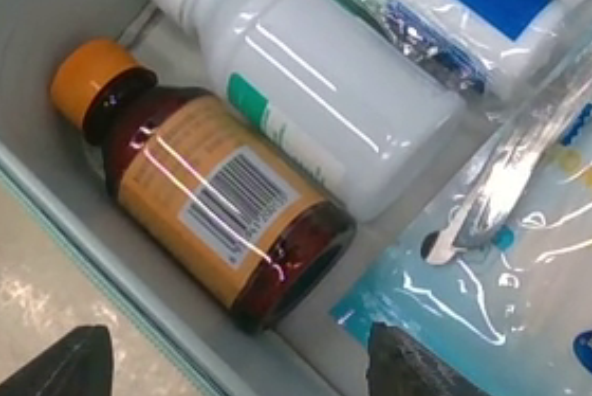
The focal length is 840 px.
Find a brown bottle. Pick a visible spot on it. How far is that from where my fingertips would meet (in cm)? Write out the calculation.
Where the fingertips would meet: at (235, 344), depth ≈ 14.9 cm
Brown bottle: at (214, 193), depth ≈ 23.0 cm
Forward = object depth - fingertip depth = 23.0 - 14.9 = 8.1 cm
Right of the fingertips ≈ -0.6 cm
Down from the fingertips ≈ -3.2 cm
Straight-line distance = √(forward² + right² + down²) = √(8.1² + (-0.6)² + (-3.2)²) = 8.7 cm
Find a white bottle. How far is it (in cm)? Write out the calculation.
Location: (313, 77)
Opposite edges: (245, 116), (337, 5)
Span in the image = √((337 - 245)² + (116 - 5)²) = 144 px
Actual span ≈ 4.0 cm
Depth = focal length × actual span / span in the image = 840 × 4.0 / 144 = 23.3 cm
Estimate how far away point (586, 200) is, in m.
0.235
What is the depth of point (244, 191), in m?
0.229
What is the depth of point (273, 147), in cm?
24.1
